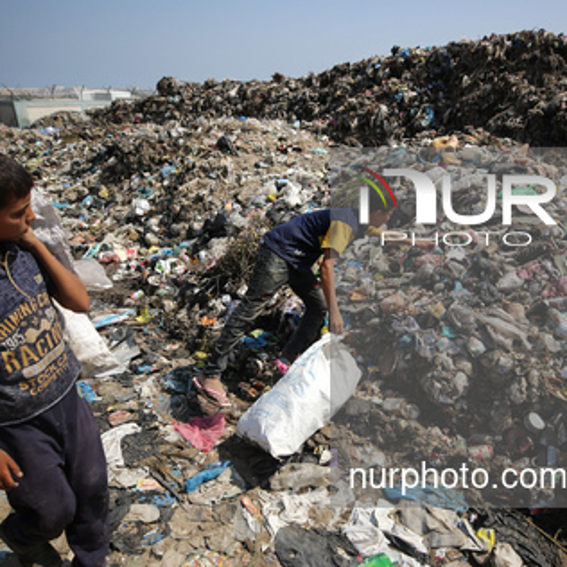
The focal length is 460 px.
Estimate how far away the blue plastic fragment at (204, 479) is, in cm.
259.0
